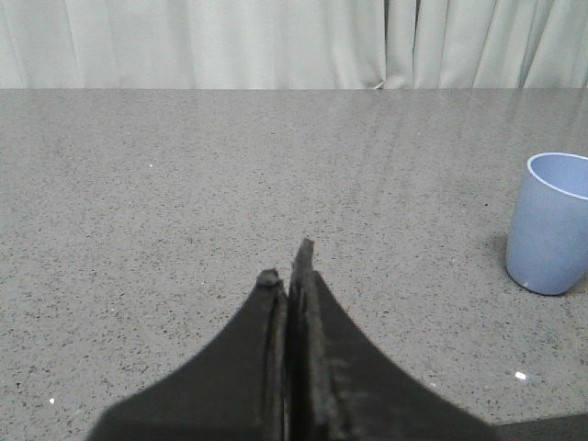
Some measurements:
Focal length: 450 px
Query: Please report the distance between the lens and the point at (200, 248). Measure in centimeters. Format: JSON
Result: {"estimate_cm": 42.5}
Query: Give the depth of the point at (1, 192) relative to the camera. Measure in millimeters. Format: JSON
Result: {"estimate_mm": 490}
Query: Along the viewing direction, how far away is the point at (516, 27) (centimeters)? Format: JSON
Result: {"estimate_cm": 82.2}
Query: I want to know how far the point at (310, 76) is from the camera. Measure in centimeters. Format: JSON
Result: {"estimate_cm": 81.1}
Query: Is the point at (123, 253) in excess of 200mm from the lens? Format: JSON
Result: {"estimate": true}
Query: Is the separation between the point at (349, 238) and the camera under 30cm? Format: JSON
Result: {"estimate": false}
